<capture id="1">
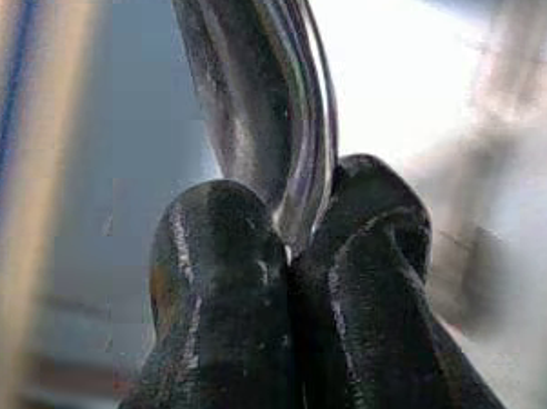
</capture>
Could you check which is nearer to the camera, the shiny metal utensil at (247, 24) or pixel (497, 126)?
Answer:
Looks like the shiny metal utensil at (247, 24).
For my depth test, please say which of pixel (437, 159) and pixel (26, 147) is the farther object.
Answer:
Pixel (437, 159), I'd say.
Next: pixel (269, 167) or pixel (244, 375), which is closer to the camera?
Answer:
The nearer one is pixel (244, 375).
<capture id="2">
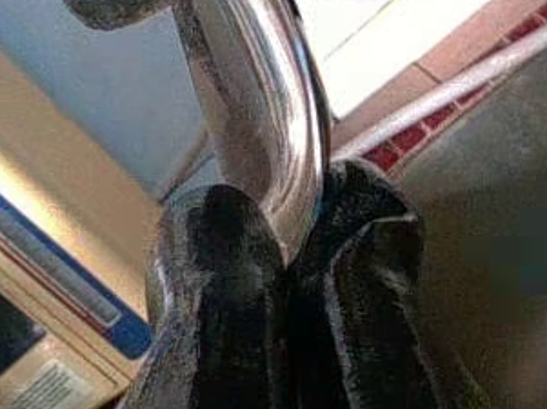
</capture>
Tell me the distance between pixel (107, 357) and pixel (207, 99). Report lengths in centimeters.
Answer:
roughly 22.4 cm
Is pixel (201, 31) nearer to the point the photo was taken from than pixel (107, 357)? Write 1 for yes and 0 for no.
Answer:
1
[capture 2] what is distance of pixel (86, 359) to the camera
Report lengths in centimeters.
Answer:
31.4 cm from the camera.
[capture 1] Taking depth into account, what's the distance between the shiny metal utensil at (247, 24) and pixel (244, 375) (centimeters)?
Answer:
Best guess: 5.6 cm.
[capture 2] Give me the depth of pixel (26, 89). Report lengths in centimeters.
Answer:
35.5 cm from the camera.
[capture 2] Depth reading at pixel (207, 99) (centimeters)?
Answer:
That's 11.6 cm.
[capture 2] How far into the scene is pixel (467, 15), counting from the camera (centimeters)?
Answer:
43.2 cm from the camera.
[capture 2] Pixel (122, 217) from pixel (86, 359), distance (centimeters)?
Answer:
About 6.6 cm, straight-line.
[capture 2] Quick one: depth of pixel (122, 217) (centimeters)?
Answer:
Maybe 33.6 cm.
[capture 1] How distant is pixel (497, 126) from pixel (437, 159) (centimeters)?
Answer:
Around 5.1 cm, point to point.
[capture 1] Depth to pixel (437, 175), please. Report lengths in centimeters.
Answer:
It's roughly 51.1 cm from the lens.
